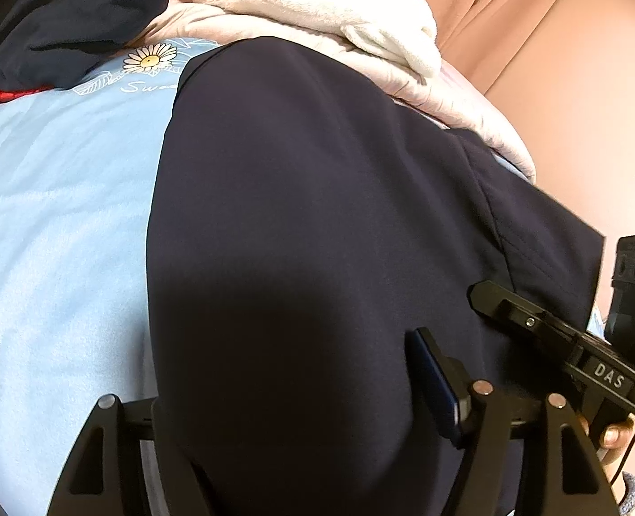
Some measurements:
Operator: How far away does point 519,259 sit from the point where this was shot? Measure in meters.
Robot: 0.143
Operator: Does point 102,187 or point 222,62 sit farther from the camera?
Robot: point 102,187
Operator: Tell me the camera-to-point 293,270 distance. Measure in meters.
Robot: 0.092
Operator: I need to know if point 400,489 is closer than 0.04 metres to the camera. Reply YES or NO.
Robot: NO
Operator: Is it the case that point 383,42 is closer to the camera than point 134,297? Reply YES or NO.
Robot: NO
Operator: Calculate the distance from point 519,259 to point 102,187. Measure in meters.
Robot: 0.288
